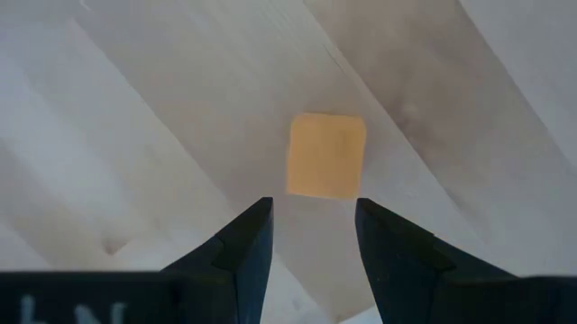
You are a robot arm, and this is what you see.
Query: Would the small orange block make it through a 1.3 centimetres-wide passage?
Result: No.
Query: How far does the small orange block lie from the point of view of this shot (cm)? Round it.
Result: Around 12 centimetres.
